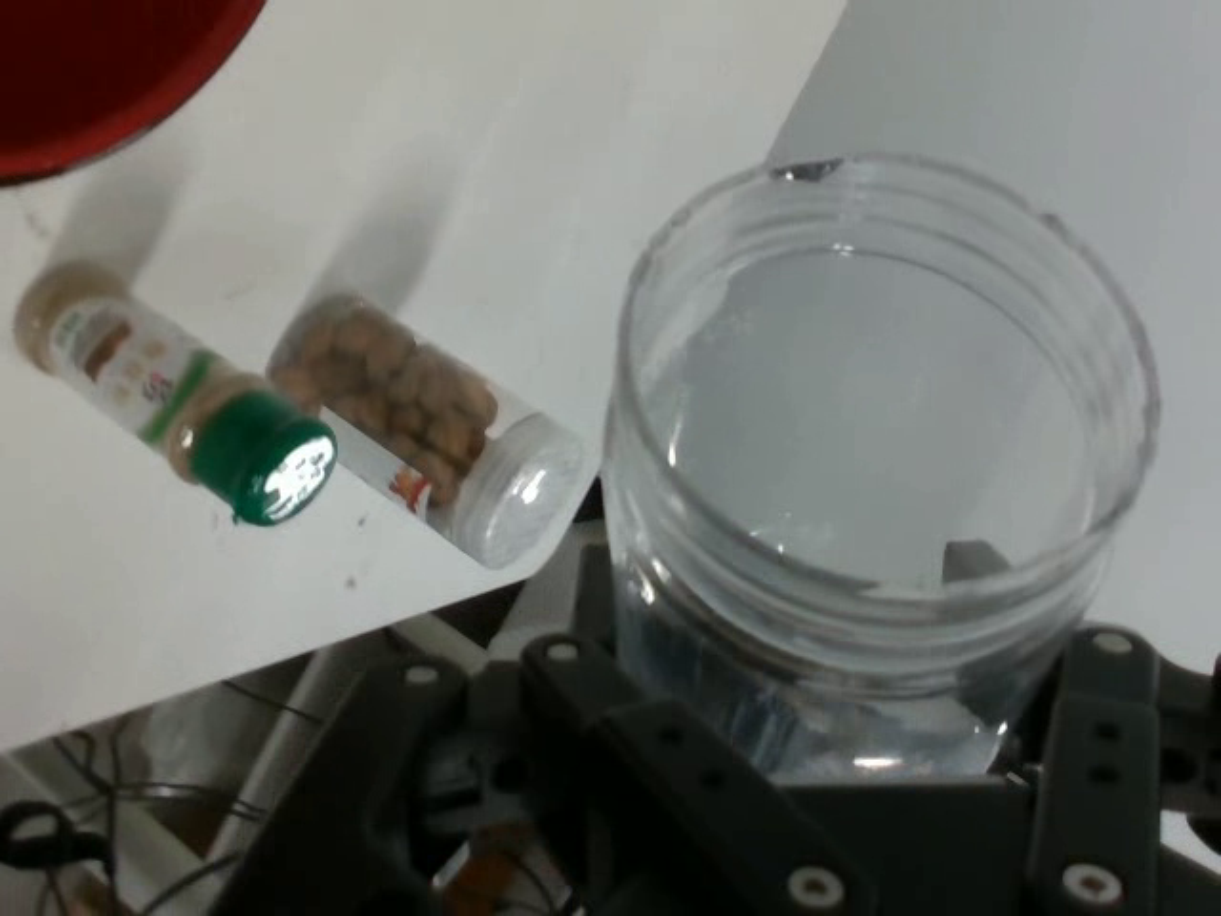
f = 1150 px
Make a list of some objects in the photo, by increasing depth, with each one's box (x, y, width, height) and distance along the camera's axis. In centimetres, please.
1. red bowl: [0, 0, 263, 183]; 27.5 cm
2. green lid spice bottle: [15, 263, 321, 264]; 33.2 cm

